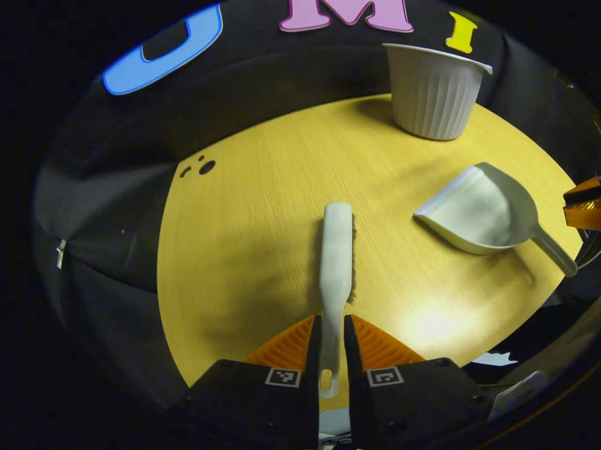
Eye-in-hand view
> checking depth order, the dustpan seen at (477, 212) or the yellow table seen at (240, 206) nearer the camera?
The dustpan.
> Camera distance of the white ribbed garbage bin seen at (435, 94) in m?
Around 0.215 meters.
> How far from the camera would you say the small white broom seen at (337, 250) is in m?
Around 0.195 meters.
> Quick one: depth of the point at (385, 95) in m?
Around 0.461 meters.
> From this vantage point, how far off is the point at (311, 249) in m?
Around 0.274 meters.
